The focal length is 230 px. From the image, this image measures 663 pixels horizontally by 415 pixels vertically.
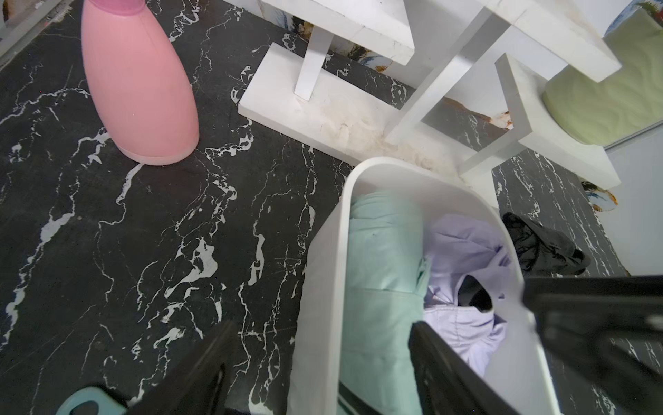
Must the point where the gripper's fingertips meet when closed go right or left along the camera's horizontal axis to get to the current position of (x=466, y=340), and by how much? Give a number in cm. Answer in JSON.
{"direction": "right", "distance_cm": 10.6}

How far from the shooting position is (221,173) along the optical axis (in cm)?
27.3

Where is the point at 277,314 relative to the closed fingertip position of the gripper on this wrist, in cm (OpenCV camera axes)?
(-4.8, 5.6, 14.1)

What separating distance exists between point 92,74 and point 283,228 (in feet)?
0.650

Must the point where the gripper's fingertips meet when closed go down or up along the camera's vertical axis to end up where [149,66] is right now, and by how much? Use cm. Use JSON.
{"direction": "up", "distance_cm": 14.6}

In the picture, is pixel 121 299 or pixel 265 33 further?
pixel 265 33

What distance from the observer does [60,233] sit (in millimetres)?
200

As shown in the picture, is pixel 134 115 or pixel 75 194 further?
pixel 75 194

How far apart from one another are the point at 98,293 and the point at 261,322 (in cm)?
13.8

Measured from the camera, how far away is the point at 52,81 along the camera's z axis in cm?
24.5

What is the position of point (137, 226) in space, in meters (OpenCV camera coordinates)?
(-0.179, 0.021, 0.223)

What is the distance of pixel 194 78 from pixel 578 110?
46.7 cm

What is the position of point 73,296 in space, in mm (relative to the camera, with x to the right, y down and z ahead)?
(-204, 72, 188)

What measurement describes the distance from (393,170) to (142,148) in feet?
0.766

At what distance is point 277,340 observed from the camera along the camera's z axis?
0.746ft

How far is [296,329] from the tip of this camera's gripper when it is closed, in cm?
16.1

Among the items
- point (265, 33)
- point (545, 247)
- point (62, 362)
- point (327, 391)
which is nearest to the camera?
point (327, 391)

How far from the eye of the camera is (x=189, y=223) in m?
0.240

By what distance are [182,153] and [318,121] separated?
18.3 centimetres

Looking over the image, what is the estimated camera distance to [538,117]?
26.9 cm

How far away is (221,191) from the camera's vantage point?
265 mm

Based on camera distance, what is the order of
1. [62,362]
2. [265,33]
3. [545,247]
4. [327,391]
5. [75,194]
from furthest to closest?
[265,33]
[545,247]
[75,194]
[62,362]
[327,391]

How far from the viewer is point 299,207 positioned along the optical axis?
29.3 centimetres

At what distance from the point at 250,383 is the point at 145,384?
81 mm

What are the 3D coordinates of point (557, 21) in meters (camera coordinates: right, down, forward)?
(0.171, -0.124, 0.169)

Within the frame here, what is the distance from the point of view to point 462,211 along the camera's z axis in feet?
0.686
